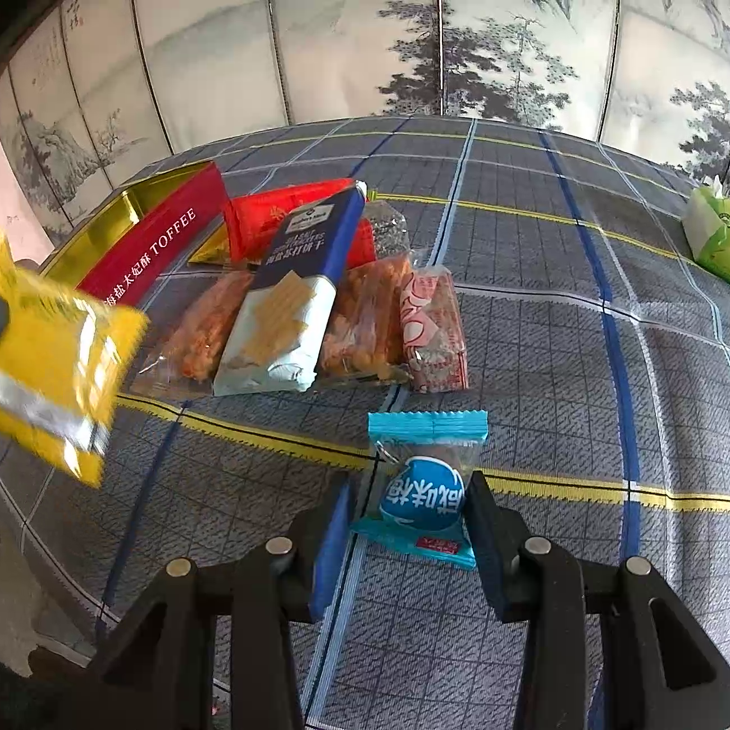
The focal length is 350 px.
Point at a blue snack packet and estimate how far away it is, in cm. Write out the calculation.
Location: (430, 452)
Edges: (412, 554), (425, 412)
Size in the image = √((425 - 412)² + (554 - 412)²) = 143 px
Physical size ≈ 5.0 cm
Distance from the camera = focal length × physical size / size in the image = 350 × 5.0 / 143 = 12.2 cm
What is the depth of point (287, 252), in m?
0.153
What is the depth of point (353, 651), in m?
0.094
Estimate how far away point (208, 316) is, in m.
0.159
